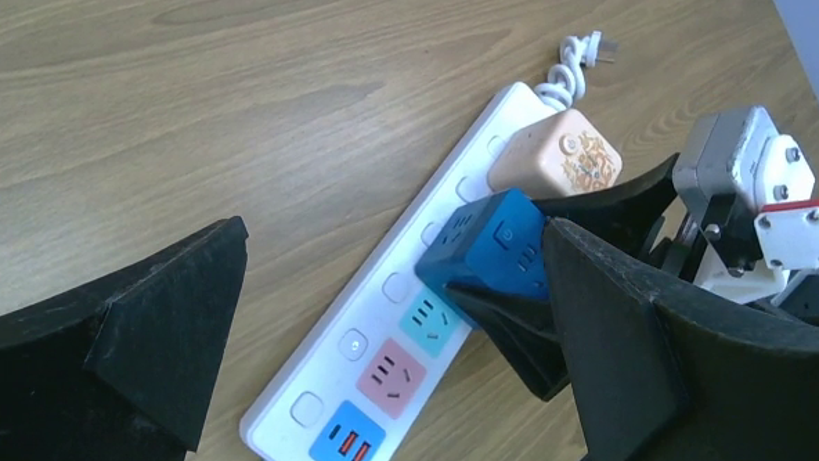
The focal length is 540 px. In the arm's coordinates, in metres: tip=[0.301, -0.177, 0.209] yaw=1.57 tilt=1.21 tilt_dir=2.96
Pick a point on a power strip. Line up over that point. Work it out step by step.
Power strip: pixel (335, 413)
Going straight down, the gripper lands at: (259, 280)
Error right in the picture ≈ 0.042 m
Error up in the picture ≈ -0.073 m
Picture right, in the arm's axes = (cos(yaw), sin(yaw)) = (cos(1.57), sin(1.57)) = (0.001, 1.000)
Picture up, in the arm's axes = (-sin(yaw), cos(yaw)) = (-1.000, 0.001)
Move = error right * picture right + error up * picture up = 0.042 * (0.001, 1.000) + (-0.073) * (-1.000, 0.001) = (0.073, 0.042) m
New position = tip + move = (0.301, -0.177) + (0.073, 0.042) = (0.374, -0.135) m
Length of the move = sqrt(0.073^2 + 0.042^2) = 0.084 m
Already lined up (within 0.02 m)? 0.084 >= 0.02, so no
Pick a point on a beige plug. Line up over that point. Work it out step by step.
Beige plug: pixel (556, 157)
Going straight down, the gripper lands at: (259, 280)
Error right in the picture ≈ 0.157 m
Error up in the picture ≈ 0.072 m
Picture right, in the arm's axes = (cos(yaw), sin(yaw)) = (cos(1.57), sin(1.57)) = (0.001, 1.000)
Picture up, in the arm's axes = (-sin(yaw), cos(yaw)) = (-1.000, 0.001)
Move = error right * picture right + error up * picture up = 0.157 * (0.001, 1.000) + 0.072 * (-1.000, 0.001) = (-0.072, 0.157) m
New position = tip + move = (0.301, -0.177) + (-0.072, 0.157) = (0.229, -0.020) m
Length of the move = sqrt((-0.072)^2 + 0.157^2) = 0.173 m
Already lined up (within 0.02 m)? 0.173 >= 0.02, so no
